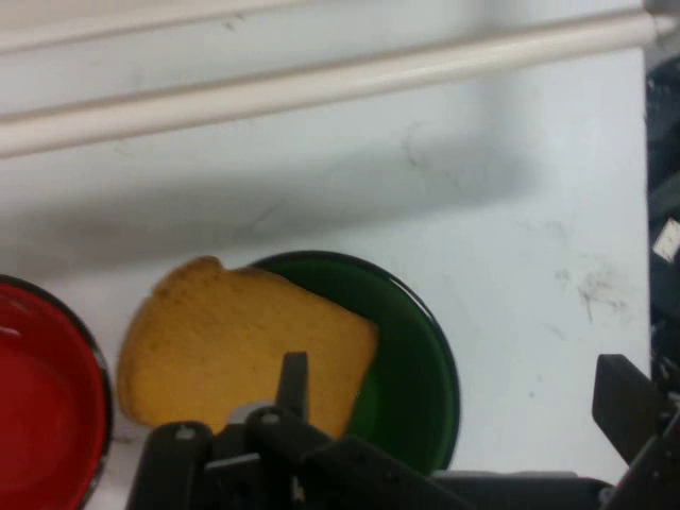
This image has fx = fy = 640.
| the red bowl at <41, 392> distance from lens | 0.392m |
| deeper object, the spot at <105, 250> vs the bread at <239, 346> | The spot at <105, 250> |
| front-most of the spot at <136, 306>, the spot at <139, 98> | The spot at <139, 98> |
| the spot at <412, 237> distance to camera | 0.424m |
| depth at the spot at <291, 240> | 0.423m |
